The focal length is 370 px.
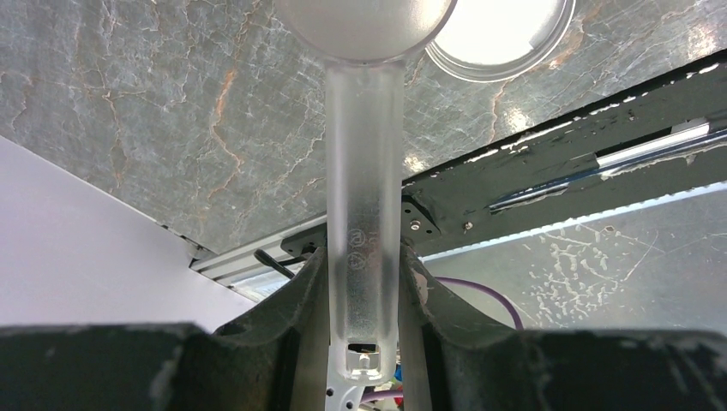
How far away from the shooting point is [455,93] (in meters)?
0.267

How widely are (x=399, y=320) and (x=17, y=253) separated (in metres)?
0.532

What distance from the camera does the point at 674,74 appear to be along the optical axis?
0.764 ft

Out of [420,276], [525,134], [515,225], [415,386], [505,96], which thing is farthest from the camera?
[515,225]

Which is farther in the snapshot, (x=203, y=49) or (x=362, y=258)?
(x=203, y=49)

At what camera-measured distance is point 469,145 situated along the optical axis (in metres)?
0.305

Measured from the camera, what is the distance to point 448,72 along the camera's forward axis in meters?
0.249

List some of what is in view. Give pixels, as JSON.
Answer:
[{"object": "clear scoop", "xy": [364, 154]}]

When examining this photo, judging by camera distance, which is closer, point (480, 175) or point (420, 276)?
point (420, 276)

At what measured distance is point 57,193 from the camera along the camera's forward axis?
0.483 m

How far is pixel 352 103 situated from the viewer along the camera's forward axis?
11.1 centimetres

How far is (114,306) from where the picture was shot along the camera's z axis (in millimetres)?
497

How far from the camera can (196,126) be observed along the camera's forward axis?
1.099 ft

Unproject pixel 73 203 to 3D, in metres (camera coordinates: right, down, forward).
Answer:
(-0.399, -0.005, 0.495)

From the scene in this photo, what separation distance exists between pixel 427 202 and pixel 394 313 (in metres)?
0.246

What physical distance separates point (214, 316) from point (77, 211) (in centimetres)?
24.8

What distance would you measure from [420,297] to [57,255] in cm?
55.5

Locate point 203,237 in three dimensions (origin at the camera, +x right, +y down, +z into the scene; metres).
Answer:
(-0.226, 0.042, 0.505)
